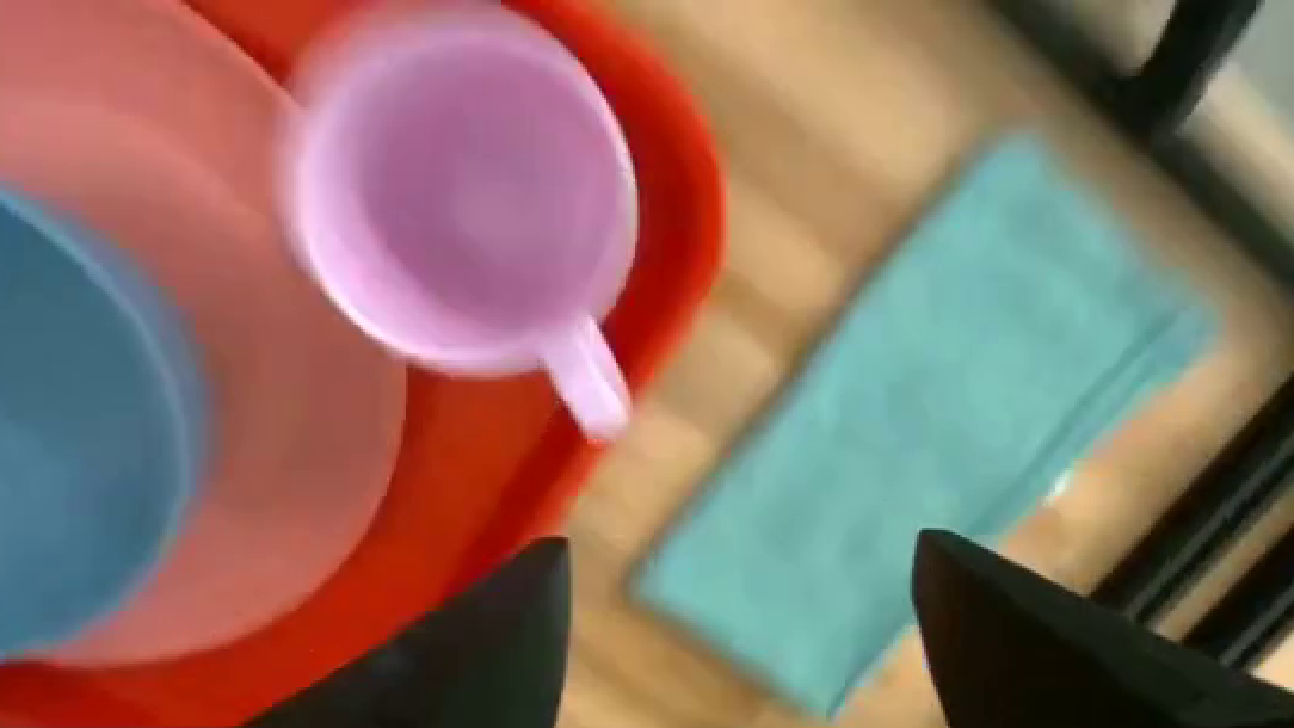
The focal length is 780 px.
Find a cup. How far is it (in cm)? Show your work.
Position in the image: (459, 177)
Edges: (293, 211), (636, 226)
Apparent size = sqrt((636 - 293)^2 + (226 - 211)^2) = 343 px
Physical size: about 8.8 cm
Depth = focal length * physical size / apparent size = 780 * 8.8 / 343 = 20.0 cm
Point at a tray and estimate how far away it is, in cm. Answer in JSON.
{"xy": [497, 457], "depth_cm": 30.9}
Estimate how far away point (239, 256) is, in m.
0.274
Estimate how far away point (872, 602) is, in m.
0.337
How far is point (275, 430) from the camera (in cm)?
29.7
